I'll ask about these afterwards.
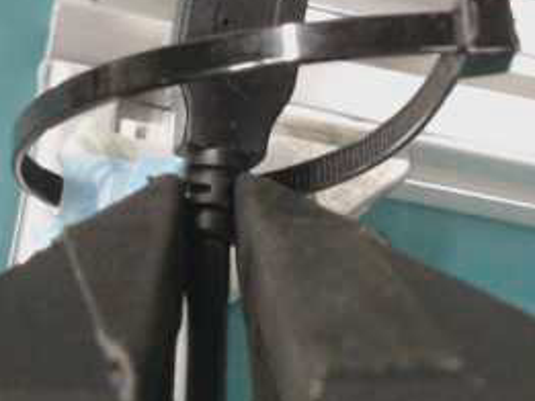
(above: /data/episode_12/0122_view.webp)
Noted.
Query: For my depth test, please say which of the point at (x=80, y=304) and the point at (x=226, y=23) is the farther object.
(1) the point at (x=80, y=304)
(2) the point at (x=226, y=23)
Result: (2)
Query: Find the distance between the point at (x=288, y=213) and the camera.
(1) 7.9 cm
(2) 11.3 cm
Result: (2)
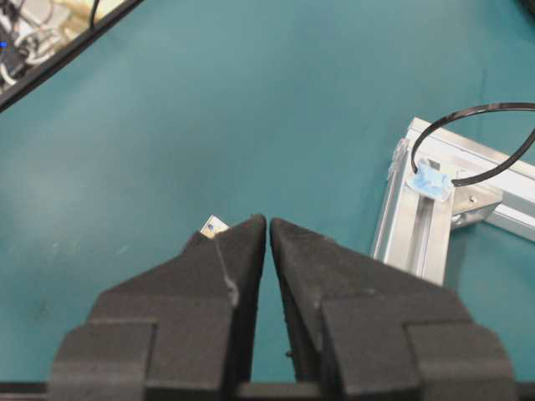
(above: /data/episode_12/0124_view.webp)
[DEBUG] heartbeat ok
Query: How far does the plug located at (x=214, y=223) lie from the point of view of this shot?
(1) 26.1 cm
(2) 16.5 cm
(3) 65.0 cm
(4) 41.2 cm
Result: (1)
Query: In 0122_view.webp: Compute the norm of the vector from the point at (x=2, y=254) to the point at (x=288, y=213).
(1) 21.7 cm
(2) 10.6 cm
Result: (2)
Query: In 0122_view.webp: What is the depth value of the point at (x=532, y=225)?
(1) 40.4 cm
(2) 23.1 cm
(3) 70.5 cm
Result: (2)
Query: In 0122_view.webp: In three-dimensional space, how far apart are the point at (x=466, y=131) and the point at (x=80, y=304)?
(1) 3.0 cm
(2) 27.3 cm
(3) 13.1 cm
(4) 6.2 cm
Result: (3)
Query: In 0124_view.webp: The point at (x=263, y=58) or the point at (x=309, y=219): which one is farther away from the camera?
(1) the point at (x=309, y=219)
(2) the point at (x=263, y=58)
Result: (2)
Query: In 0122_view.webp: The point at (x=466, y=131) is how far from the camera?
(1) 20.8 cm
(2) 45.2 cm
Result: (1)
